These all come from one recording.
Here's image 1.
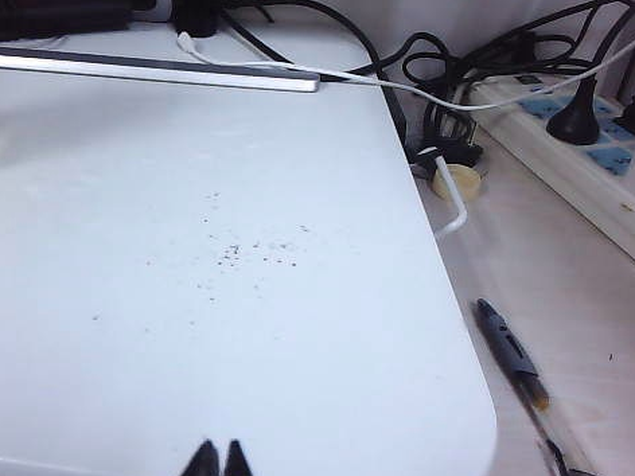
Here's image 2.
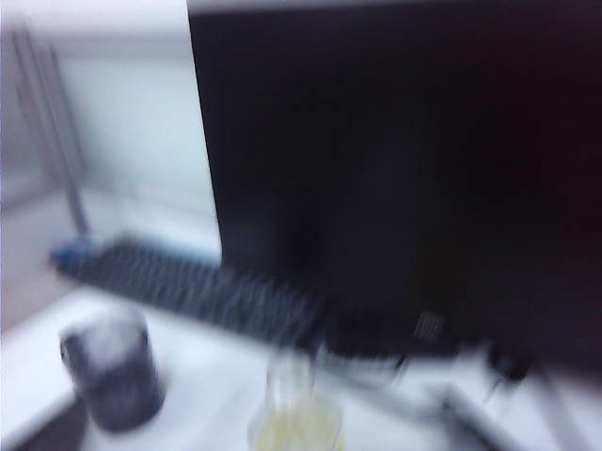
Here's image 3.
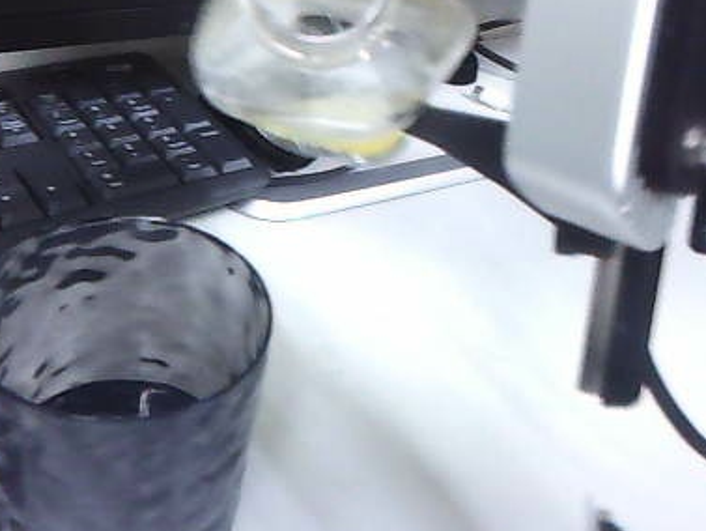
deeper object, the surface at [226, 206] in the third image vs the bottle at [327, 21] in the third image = surface at [226, 206] in the third image
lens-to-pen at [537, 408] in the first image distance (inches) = 11.3
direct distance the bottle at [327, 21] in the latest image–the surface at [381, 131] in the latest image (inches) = 1.2
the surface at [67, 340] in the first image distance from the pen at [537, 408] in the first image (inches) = 8.1
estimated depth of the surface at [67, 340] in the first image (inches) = 8.8
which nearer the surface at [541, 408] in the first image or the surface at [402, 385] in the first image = surface at [402, 385] in the first image
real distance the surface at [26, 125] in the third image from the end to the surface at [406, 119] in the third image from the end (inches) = 11.2
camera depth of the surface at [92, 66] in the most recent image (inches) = 17.7
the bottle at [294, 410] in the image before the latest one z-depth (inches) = 10.6
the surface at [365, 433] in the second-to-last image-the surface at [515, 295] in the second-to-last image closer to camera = surface at [515, 295] in the second-to-last image
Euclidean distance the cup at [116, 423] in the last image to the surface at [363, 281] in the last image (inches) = 8.4
